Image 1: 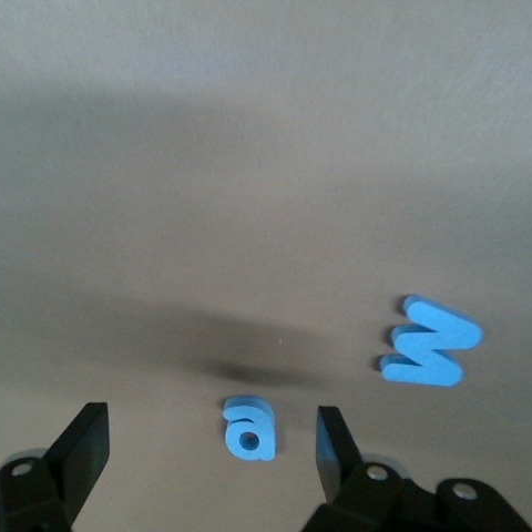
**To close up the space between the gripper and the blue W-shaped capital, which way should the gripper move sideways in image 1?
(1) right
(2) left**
1

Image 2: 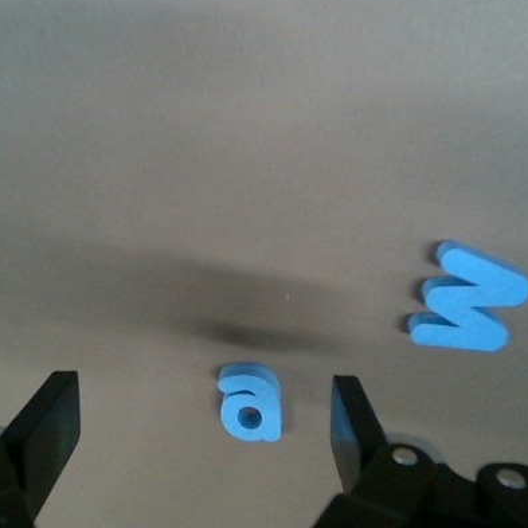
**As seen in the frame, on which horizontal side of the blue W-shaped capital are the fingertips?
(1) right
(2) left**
2

